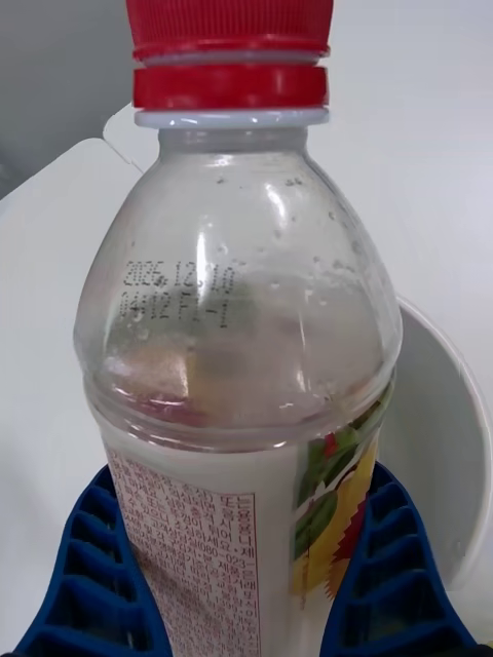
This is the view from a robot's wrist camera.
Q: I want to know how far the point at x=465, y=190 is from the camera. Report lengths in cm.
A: 50.9 cm
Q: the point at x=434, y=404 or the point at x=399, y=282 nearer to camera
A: the point at x=434, y=404
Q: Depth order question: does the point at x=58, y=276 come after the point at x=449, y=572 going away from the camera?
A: yes
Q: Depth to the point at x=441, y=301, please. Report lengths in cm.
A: 45.9 cm
